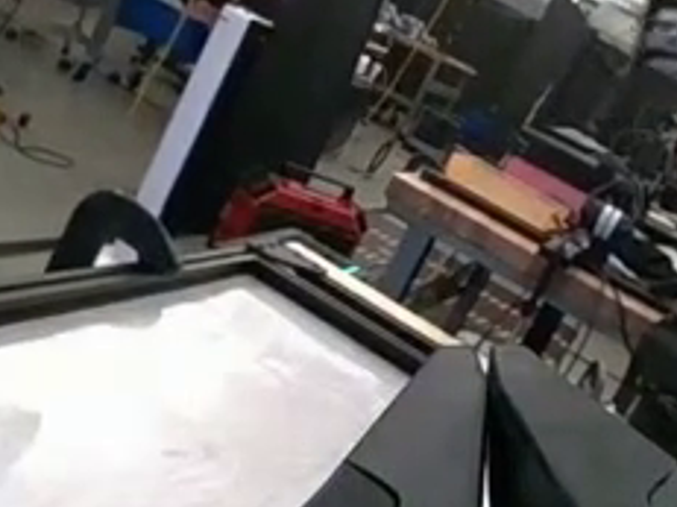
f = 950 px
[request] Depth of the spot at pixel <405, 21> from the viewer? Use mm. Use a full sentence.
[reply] The distance between the lens and the spot at pixel <405, 21> is 4848 millimetres.
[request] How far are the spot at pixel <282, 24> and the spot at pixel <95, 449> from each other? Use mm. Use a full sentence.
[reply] The distance separating the spot at pixel <282, 24> and the spot at pixel <95, 449> is roughly 2827 millimetres.
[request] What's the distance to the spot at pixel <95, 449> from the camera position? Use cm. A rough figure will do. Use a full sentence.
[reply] In this image, the depth of the spot at pixel <95, 449> is roughly 48 centimetres.
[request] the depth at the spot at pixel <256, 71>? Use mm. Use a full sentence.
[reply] The distance between the lens and the spot at pixel <256, 71> is 3200 millimetres.
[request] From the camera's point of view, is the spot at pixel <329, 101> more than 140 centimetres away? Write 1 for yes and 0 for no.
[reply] 1
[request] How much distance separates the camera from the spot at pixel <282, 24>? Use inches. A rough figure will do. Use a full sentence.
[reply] Measured from the camera, the spot at pixel <282, 24> is 125 inches away.
